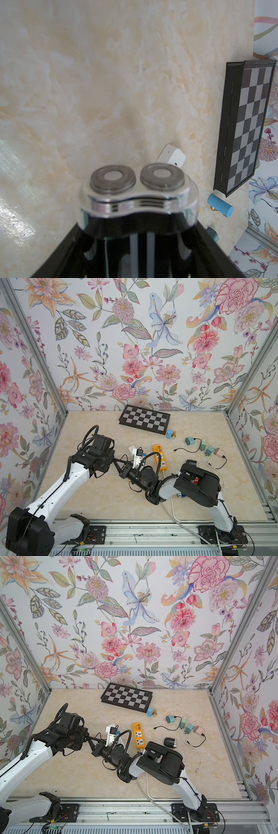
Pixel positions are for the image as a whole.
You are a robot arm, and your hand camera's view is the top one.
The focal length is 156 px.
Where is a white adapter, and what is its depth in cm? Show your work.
Position in the image: (171, 156)
Edge pixels: (161, 152), (183, 163)
Apparent span = √((183 - 161)² + (163 - 152)²) = 25 px
Actual span ≈ 4.6 cm
Depth = focal length × actual span / apparent span = 156 × 4.6 / 25 = 28.7 cm
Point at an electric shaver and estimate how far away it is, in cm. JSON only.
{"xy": [136, 183], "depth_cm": 6.6}
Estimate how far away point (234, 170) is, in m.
0.408
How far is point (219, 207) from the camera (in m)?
0.416
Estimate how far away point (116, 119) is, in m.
0.227
